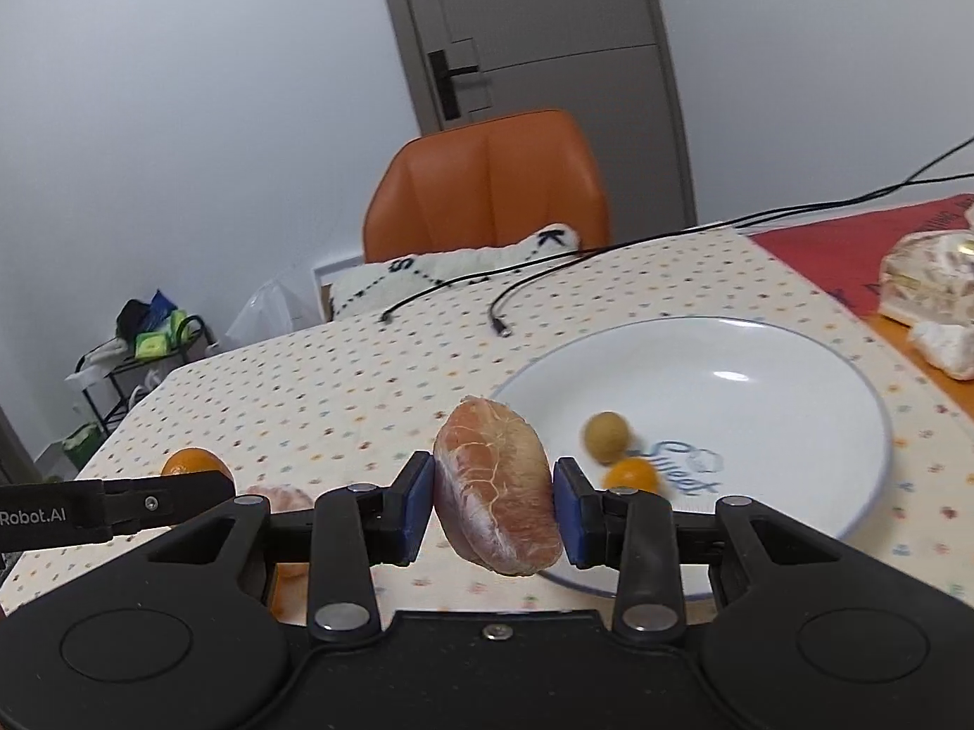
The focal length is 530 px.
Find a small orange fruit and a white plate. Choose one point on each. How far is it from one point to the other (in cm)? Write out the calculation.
Small orange fruit: pixel (636, 470), depth ≈ 22.4 cm
White plate: pixel (734, 407), depth ≈ 27.0 cm
Gap in the image plane ≈ 7.2 cm
Depth gap = 27.0 − 22.4 = 4.6 cm
Straight-line distance = √(gap in the image plane² + depth gap²) = √(7.2² + 4.6²) = 8.5 cm
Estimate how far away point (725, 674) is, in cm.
4.4
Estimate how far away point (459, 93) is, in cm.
155.1
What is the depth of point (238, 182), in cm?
160.5
